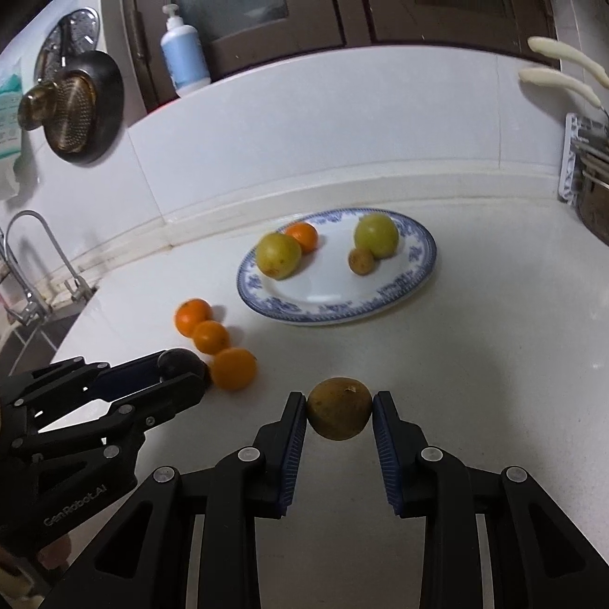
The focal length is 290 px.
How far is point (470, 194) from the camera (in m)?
0.386
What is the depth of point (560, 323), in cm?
20.0
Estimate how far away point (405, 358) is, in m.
0.209
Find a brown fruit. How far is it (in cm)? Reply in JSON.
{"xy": [338, 415], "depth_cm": 10.5}
